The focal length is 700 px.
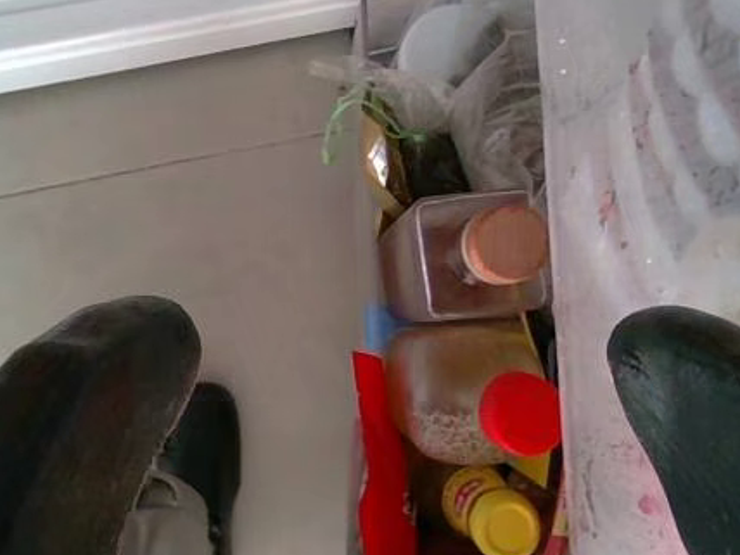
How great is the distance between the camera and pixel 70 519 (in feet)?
0.213

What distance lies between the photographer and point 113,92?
0.592 meters

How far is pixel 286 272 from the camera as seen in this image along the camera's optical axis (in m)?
0.619

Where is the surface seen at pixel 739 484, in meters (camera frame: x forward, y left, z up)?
(0.076, -0.040, -0.022)

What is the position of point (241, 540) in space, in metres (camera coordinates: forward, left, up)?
(0.625, 0.115, -0.235)

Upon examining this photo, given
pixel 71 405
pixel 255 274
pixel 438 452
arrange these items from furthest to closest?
pixel 255 274 → pixel 438 452 → pixel 71 405

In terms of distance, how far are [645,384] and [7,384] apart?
0.078 m

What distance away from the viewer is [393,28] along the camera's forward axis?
570mm

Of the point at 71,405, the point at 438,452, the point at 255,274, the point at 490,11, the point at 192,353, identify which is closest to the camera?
the point at 71,405

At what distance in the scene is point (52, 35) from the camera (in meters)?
0.503

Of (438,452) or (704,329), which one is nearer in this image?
(704,329)

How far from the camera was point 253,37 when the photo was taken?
575mm

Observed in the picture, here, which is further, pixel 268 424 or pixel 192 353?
pixel 268 424

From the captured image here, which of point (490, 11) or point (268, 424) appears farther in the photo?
point (268, 424)

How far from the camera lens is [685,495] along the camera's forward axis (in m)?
0.089

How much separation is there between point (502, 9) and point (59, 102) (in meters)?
0.380

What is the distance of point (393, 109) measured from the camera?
498 mm

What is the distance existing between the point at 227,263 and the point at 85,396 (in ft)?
1.822

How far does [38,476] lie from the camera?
6.0cm

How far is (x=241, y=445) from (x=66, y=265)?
222 millimetres

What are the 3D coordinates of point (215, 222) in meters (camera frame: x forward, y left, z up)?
(0.612, 0.137, 0.050)

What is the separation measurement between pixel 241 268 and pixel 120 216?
11.6 cm
